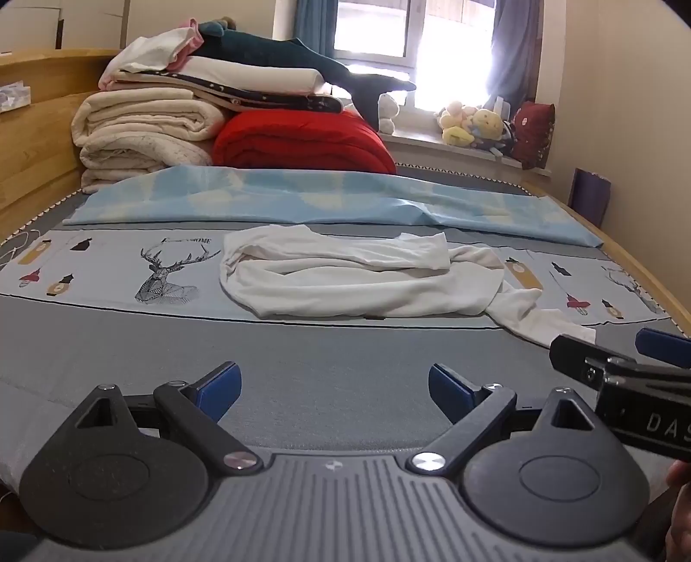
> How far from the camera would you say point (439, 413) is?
0.378 m
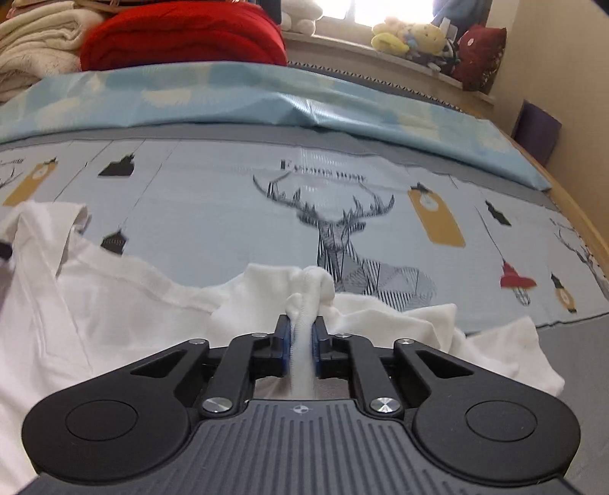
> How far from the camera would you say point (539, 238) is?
0.406 m
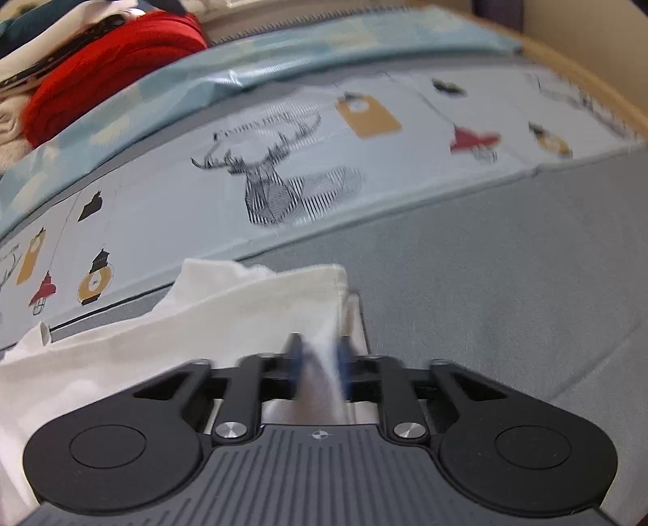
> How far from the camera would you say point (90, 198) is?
0.415 m
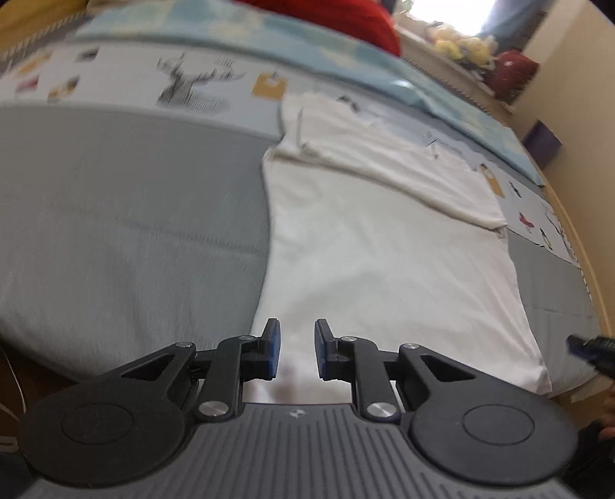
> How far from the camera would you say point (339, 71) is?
0.642 m
